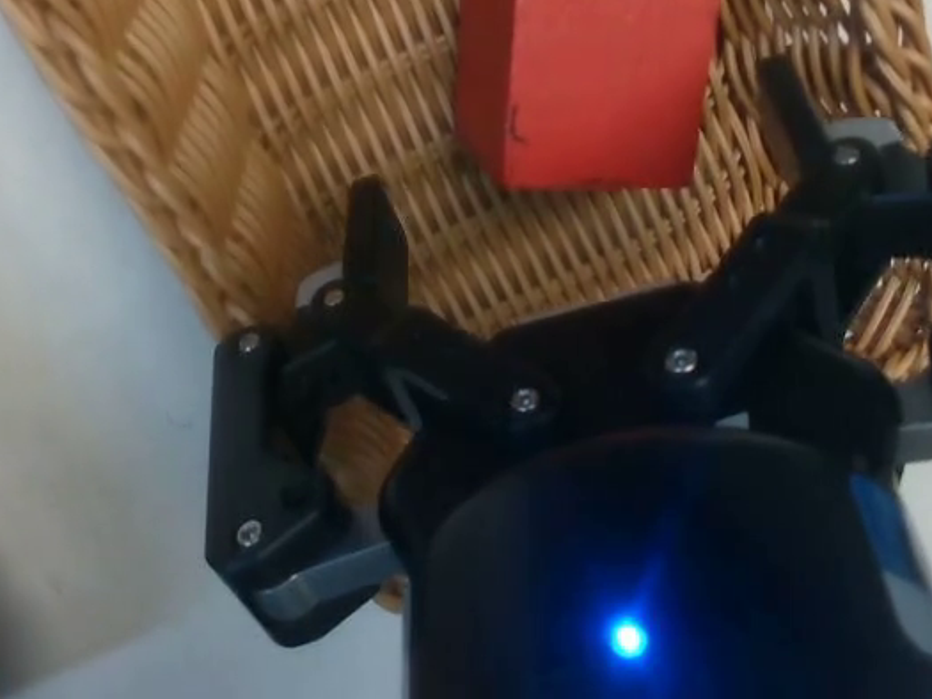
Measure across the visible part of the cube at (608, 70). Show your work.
True size ≈ 6.7 cm
Endpoints: (456, 63), (708, 76)
Apparent size = √((708 − 456)² + (76 − 63)²) = 252 px
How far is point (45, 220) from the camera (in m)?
0.302
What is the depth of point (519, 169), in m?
0.254
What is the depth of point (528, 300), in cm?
32.6
